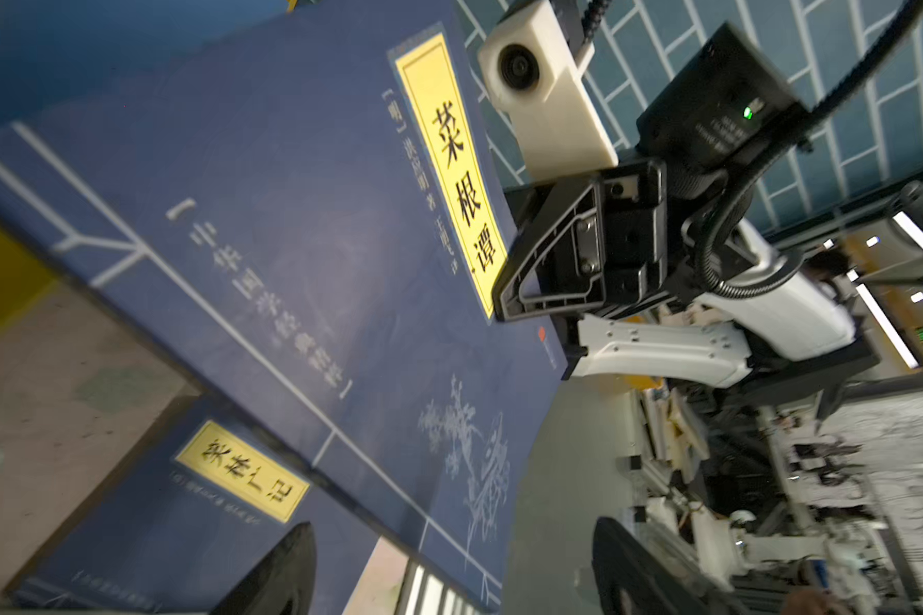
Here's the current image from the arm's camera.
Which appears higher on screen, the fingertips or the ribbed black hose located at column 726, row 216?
the ribbed black hose located at column 726, row 216
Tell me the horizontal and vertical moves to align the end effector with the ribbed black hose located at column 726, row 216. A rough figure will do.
7 inches right; 2 inches up
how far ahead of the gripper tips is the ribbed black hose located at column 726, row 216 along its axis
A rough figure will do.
6 inches
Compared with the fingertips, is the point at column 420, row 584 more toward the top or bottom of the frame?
bottom
